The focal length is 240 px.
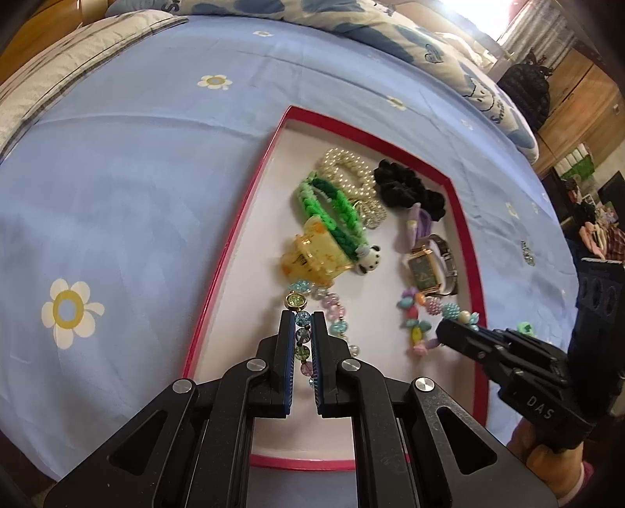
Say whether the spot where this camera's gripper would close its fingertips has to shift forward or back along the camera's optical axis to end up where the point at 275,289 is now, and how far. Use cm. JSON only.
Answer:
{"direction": "forward", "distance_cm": 2.0}

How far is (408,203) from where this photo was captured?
8.39 inches

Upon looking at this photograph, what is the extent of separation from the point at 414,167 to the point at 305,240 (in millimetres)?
197

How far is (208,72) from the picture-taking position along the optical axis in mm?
251

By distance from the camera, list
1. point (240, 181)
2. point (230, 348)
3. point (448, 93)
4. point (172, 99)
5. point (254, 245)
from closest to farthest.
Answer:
point (230, 348) < point (254, 245) < point (240, 181) < point (172, 99) < point (448, 93)

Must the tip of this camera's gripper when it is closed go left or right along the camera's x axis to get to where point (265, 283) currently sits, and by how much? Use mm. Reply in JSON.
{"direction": "left", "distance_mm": 22}

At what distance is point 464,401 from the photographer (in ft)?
0.469

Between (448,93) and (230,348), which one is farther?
(448,93)

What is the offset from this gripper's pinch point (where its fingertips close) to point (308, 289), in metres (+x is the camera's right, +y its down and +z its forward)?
(0.005, -0.014, 0.022)

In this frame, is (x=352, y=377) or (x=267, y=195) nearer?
(x=352, y=377)

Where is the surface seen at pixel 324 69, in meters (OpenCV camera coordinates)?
(0.042, -0.343, 0.341)

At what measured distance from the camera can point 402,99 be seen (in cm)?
38.5

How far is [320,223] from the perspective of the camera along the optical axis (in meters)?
0.153

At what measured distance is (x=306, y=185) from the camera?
18.5 cm

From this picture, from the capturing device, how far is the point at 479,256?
0.805ft

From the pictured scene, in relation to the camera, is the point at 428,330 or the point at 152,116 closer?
the point at 428,330

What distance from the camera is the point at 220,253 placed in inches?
5.96

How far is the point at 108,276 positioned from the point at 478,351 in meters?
0.244

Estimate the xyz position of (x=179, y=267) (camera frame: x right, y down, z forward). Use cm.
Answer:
(-7.7, 0.6, 13.8)

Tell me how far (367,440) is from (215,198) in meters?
0.173

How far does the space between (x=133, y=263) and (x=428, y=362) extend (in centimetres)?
22.6

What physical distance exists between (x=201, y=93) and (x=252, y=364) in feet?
0.972

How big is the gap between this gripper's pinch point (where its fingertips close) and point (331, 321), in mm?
29

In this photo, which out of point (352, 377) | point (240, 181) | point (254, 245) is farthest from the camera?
point (240, 181)

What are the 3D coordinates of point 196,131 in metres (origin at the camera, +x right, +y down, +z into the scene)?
(-0.101, -0.121, 0.195)

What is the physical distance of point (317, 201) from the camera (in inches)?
7.08

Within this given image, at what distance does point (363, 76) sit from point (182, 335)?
527 mm
